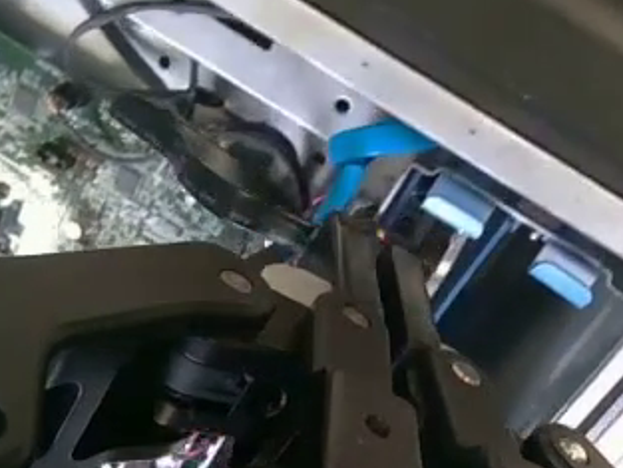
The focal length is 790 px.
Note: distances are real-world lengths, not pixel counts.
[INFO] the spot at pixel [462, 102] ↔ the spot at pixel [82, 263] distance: 4 inches.
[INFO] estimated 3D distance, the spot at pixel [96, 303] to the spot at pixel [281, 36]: 4 inches.
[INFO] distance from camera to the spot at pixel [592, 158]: 7 inches.
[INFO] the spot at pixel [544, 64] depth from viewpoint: 7 inches.
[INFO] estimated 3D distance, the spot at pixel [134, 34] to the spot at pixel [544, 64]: 9 inches.
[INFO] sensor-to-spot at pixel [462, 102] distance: 7 inches.
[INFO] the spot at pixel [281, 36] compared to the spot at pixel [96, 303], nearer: The spot at pixel [96, 303].
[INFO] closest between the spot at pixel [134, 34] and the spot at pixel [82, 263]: The spot at pixel [82, 263].
